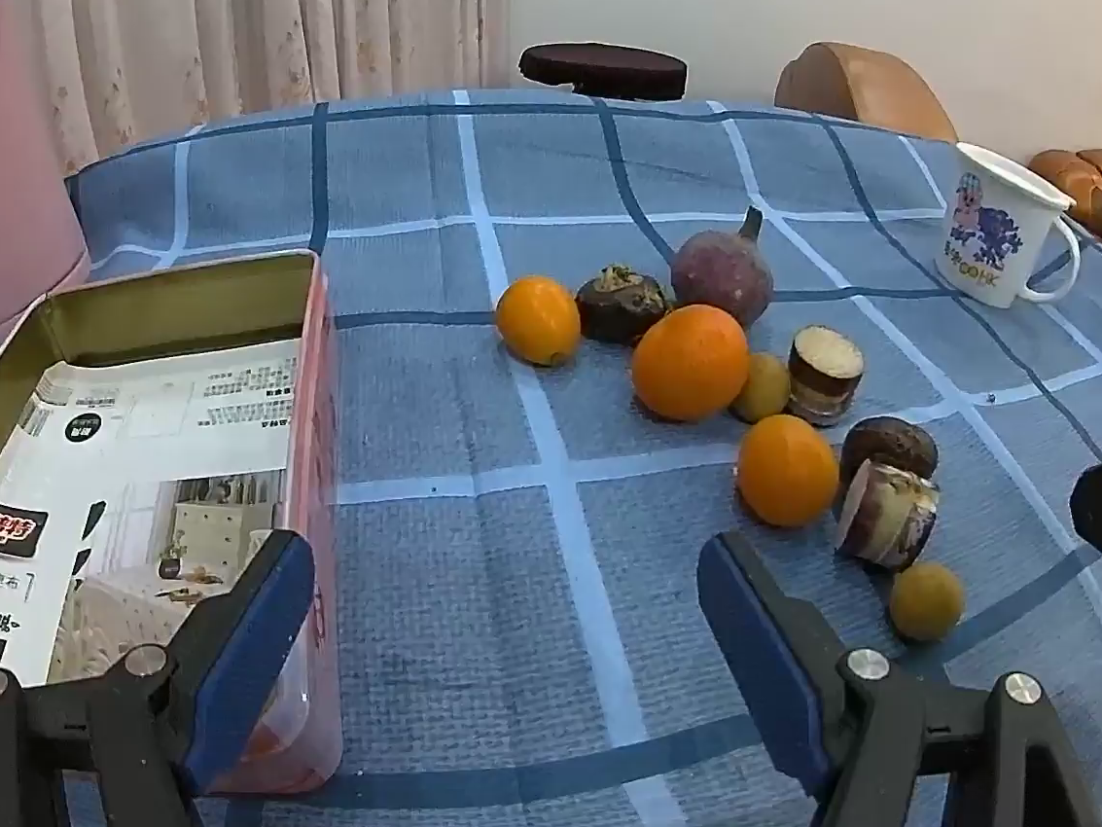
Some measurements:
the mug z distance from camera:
284 mm
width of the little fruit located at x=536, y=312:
34 mm
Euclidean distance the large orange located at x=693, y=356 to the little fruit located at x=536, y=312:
69 mm
